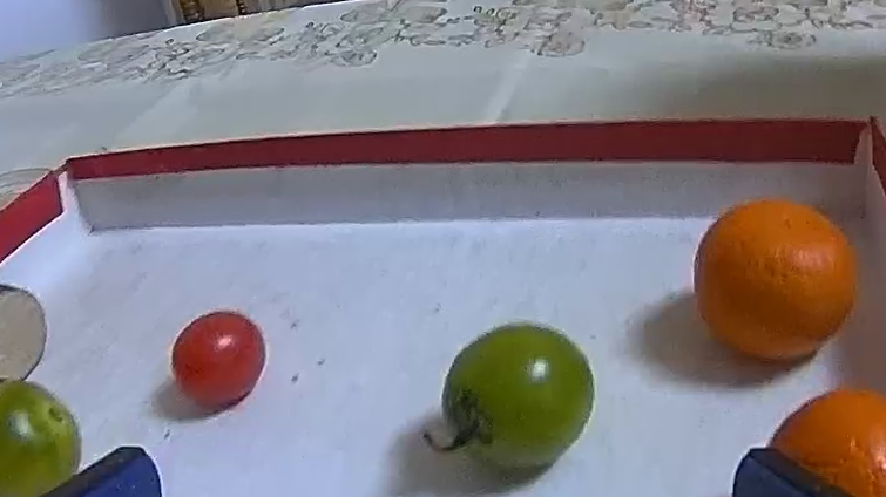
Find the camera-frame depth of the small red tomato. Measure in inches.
about 9.4 in
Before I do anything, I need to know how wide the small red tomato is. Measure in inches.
about 1.1 in
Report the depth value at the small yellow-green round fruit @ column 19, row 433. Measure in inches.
about 8.2 in
